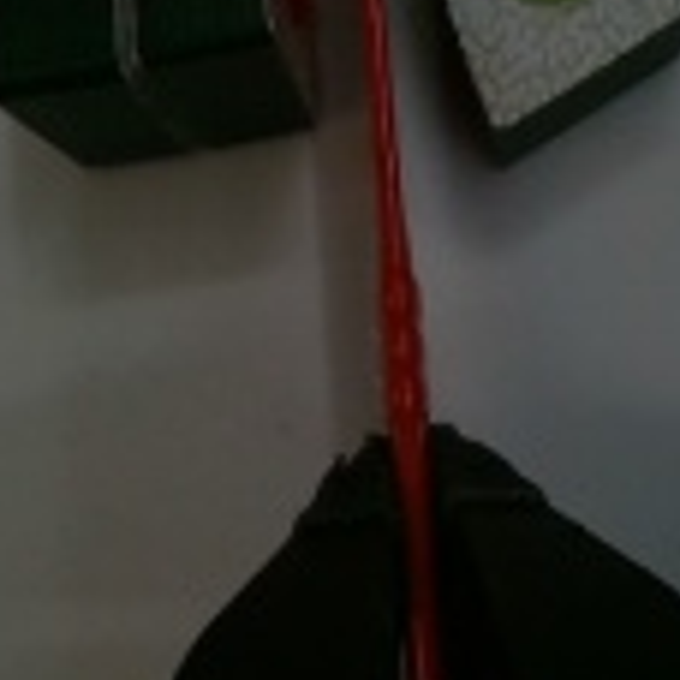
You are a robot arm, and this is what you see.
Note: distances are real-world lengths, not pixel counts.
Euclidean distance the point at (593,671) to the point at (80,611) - 12 cm.
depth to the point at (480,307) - 16 cm.
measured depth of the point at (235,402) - 17 cm.
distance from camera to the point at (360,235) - 16 cm.
